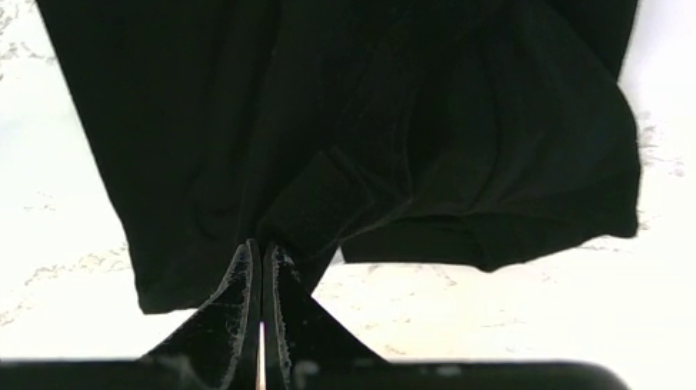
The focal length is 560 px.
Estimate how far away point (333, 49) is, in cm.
23.6
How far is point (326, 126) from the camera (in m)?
0.241
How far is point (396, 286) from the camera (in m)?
0.331
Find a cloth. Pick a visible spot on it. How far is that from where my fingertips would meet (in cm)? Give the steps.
Where the fingertips would meet: at (263, 263), depth ≈ 14.9 cm
Cloth: at (327, 45), depth ≈ 23.6 cm
Forward = object depth − fingertip depth = 23.6 − 14.9 = 8.7 cm
Right of the fingertips ≈ 2.6 cm
Down from the fingertips ≈ -8.0 cm
Total distance = √(forward² + right² + down²) = √(8.7² + 2.6² + (-8.0)²) = 12.1 cm
